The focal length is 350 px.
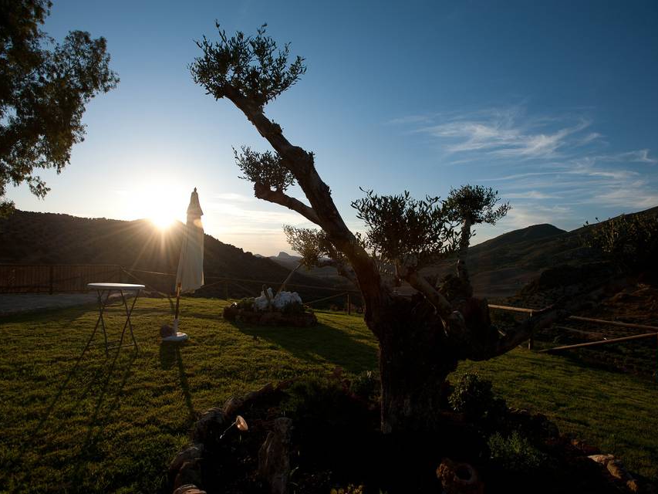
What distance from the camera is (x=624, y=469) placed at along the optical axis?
3.28 meters

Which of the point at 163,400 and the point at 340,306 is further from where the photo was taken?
the point at 340,306

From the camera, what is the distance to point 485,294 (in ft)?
138

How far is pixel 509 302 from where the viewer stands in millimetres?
24268

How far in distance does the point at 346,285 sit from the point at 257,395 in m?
33.7

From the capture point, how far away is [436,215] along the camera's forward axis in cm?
383

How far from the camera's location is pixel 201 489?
296cm

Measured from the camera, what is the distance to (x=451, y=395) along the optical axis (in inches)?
188

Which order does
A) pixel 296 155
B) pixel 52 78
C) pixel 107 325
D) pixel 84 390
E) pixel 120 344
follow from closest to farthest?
pixel 296 155
pixel 84 390
pixel 120 344
pixel 107 325
pixel 52 78

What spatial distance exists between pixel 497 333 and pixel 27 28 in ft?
61.3

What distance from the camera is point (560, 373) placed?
9.11 meters

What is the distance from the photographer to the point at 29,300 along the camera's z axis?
1482 centimetres

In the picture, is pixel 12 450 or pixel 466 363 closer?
pixel 12 450

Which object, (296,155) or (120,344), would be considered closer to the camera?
(296,155)

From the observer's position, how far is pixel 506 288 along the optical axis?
46.0 m

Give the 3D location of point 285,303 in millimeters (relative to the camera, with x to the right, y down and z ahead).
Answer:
(-1613, 2085, 12810)

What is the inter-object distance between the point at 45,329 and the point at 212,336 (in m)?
4.62

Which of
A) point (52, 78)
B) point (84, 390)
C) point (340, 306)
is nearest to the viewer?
point (84, 390)

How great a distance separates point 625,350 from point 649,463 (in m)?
9.98

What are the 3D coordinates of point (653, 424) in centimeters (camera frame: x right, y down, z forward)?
(549, 301, 587)

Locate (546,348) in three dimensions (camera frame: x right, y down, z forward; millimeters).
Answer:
(8001, 3733, 12792)

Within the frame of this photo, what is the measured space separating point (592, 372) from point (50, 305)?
61.2ft

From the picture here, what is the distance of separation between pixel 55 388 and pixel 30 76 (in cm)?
1512
